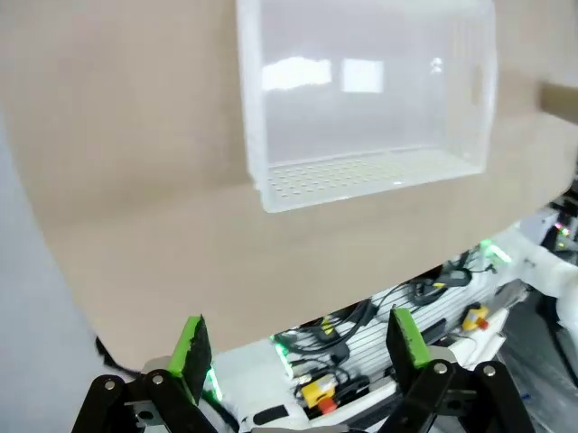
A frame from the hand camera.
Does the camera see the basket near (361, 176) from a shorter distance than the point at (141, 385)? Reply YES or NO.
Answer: NO
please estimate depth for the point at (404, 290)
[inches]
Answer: 31 in
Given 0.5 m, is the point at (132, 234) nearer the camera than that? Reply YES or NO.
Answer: YES
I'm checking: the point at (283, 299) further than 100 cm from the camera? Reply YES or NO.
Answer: NO
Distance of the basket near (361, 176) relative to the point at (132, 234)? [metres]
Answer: 0.25 m
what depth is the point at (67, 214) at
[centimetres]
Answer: 27 cm
